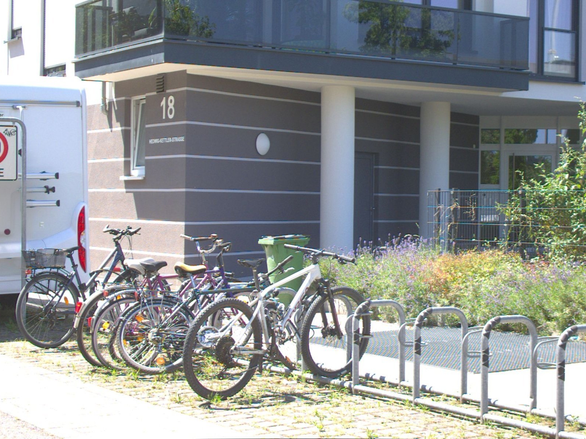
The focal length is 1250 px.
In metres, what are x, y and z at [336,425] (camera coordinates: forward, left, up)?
(7.84, -0.27, -1.28)

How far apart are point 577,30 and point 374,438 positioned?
17639mm

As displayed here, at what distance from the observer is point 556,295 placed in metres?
12.8

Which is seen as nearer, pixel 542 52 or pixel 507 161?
pixel 542 52

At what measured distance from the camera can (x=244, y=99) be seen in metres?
19.9

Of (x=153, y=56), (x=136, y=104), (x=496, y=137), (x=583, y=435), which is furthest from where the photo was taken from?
(x=496, y=137)

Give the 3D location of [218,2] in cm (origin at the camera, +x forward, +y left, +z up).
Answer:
(1865, 111, 322)

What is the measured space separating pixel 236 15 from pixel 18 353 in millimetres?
8504

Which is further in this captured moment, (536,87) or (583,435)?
(536,87)

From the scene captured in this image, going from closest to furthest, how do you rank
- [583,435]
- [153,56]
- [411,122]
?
[583,435] < [153,56] < [411,122]

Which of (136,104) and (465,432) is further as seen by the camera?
(136,104)

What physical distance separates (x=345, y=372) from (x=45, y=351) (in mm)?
3117

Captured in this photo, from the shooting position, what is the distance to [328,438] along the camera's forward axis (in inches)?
293

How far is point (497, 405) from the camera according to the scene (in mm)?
7960

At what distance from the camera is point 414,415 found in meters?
8.07

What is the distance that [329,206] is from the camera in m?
22.0

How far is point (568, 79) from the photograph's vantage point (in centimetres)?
2290

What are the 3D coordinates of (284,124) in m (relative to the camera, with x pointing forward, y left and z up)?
(20.83, 0.15, 1.56)

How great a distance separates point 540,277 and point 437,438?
20.3ft

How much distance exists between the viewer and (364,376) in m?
9.14

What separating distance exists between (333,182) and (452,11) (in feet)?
15.8

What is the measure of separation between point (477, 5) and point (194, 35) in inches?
242

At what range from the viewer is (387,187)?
2373 cm
